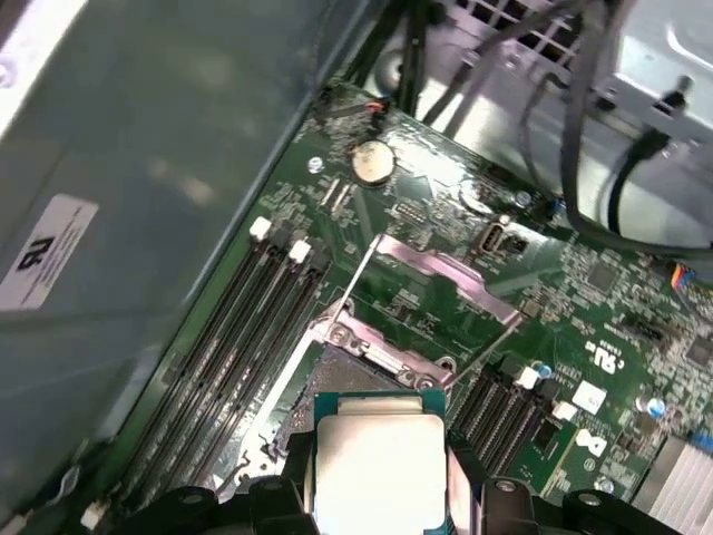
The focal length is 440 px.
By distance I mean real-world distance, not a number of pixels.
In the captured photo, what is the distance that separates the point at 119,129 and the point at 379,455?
12.2cm

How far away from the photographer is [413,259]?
0.695 ft

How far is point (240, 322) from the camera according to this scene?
207 millimetres

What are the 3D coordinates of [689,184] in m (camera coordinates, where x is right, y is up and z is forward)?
(0.173, 0.045, 0.225)

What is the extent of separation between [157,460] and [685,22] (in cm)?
26.5

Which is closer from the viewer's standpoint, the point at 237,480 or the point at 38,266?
the point at 38,266

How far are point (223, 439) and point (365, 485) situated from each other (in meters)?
0.091

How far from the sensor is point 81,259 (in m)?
0.116

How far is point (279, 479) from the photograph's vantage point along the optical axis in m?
0.108

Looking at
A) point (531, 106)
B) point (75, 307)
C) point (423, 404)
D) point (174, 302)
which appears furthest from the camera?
point (531, 106)

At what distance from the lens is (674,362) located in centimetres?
20.9

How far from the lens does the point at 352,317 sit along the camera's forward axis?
20.8 centimetres

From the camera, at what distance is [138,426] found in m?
0.209

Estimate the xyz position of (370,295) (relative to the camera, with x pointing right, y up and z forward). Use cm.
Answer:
(0.8, -1.1, 21.1)

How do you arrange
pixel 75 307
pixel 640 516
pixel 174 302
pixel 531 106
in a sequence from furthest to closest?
pixel 531 106 > pixel 174 302 > pixel 75 307 > pixel 640 516

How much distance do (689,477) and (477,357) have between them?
10.8 centimetres

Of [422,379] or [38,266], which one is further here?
[422,379]

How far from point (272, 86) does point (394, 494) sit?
153mm

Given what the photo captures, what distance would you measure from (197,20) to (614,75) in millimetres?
120

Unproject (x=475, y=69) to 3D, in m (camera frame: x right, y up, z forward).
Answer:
(0.063, 0.106, 0.230)

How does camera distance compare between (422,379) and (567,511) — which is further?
(422,379)

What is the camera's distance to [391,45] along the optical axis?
23.2cm

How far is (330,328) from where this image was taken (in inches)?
8.08
